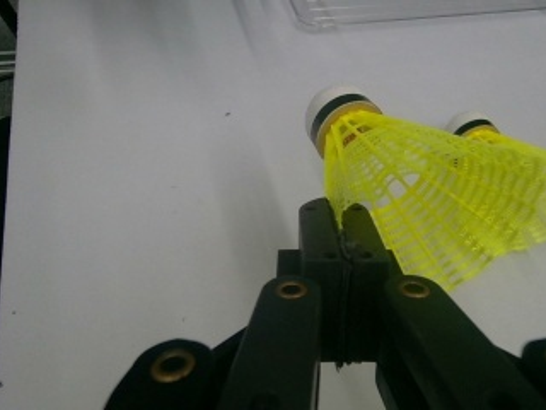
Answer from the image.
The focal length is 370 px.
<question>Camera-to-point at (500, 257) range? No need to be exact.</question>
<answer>About 19cm from the camera.</answer>
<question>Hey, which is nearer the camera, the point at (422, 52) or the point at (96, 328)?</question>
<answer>That would be the point at (96, 328).</answer>
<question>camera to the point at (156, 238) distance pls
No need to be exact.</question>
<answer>I'd say 18cm.</answer>
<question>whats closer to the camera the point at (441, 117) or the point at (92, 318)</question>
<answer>Going with the point at (92, 318).</answer>
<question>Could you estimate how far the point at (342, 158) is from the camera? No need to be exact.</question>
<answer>Close to 11cm.</answer>
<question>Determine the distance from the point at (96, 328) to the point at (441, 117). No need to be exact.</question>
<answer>Estimated: 23cm.</answer>
